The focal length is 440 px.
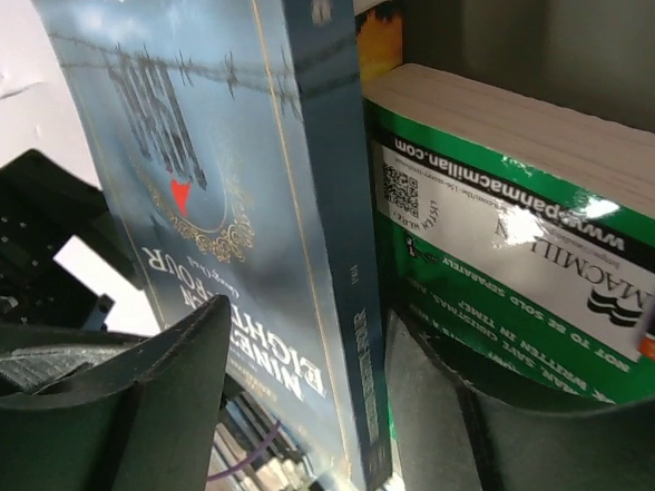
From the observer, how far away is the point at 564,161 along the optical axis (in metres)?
0.07

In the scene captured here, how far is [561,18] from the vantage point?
7.7 centimetres

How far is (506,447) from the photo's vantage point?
2.21 inches

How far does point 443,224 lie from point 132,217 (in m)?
0.16

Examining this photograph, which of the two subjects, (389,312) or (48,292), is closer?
(389,312)

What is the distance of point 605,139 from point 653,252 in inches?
0.84

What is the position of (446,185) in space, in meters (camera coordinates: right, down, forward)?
(0.025, -0.013, 0.094)

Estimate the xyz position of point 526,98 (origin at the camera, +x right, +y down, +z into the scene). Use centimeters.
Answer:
(4.0, -2.9, 8.8)

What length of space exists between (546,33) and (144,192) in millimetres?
151

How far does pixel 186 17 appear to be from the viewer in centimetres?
9.3

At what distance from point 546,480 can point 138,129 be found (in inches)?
5.75

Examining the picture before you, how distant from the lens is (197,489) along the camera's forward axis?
106 millimetres

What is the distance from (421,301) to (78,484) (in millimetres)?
97

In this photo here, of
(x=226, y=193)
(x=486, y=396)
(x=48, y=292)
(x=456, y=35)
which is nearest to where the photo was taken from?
(x=486, y=396)

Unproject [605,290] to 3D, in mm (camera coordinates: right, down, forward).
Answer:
(49, 8, 77)

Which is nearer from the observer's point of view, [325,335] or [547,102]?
[547,102]

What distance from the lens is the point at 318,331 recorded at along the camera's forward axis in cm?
12.9

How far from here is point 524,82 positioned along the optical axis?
89mm

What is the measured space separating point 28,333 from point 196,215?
8.0 cm

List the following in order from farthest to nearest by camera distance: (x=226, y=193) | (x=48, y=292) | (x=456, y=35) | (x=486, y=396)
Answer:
(x=48, y=292) → (x=226, y=193) → (x=456, y=35) → (x=486, y=396)

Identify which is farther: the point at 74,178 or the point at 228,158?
the point at 74,178

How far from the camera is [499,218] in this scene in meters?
0.09

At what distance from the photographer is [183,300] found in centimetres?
21.5
